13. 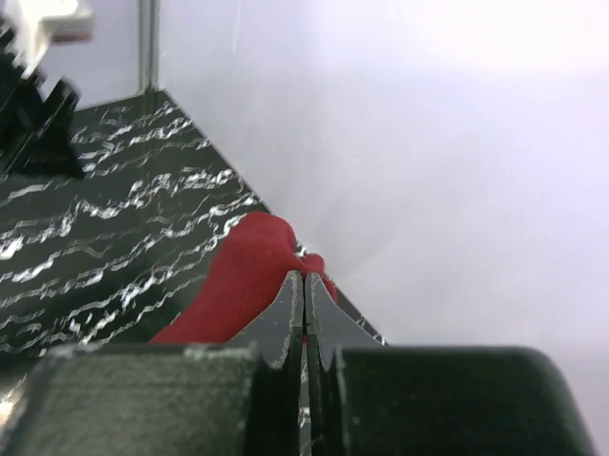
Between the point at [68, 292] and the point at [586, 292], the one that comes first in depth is the point at [586, 292].
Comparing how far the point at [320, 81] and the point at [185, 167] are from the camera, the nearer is the point at [320, 81].
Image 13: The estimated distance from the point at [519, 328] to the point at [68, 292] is 64.5 cm.
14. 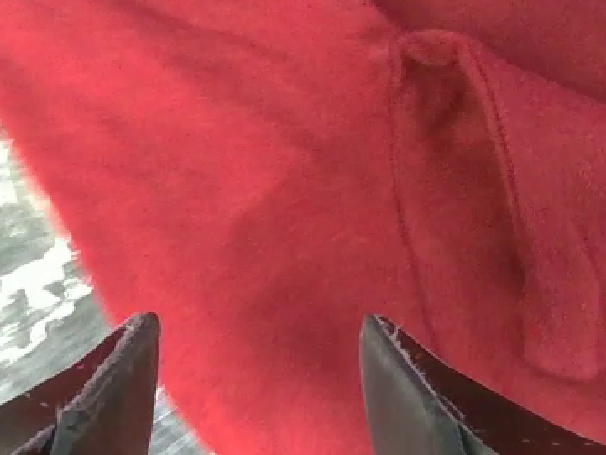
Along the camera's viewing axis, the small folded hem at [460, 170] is 16.6 cm out.
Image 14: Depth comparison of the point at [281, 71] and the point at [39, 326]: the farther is the point at [39, 326].
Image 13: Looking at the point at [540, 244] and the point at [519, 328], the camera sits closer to the point at [540, 244].
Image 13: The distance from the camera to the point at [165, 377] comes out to 3.2 cm.
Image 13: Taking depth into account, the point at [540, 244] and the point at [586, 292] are 6.9 cm apart.
